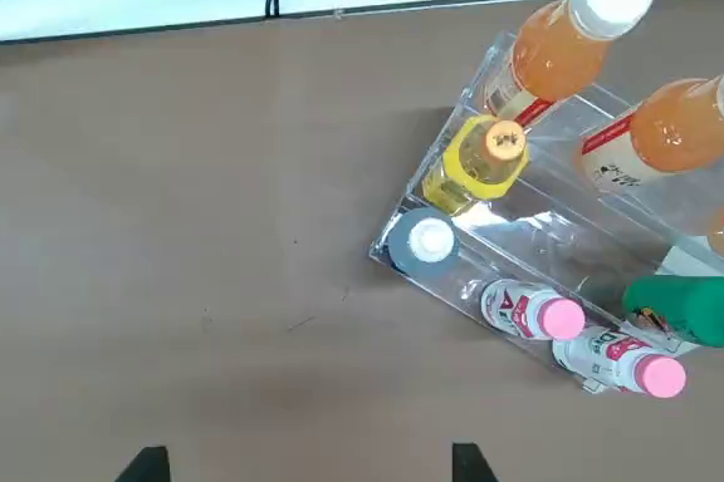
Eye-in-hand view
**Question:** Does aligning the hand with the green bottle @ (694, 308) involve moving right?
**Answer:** yes

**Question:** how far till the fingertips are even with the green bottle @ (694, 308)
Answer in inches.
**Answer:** 11.1 in in the pointing direction.

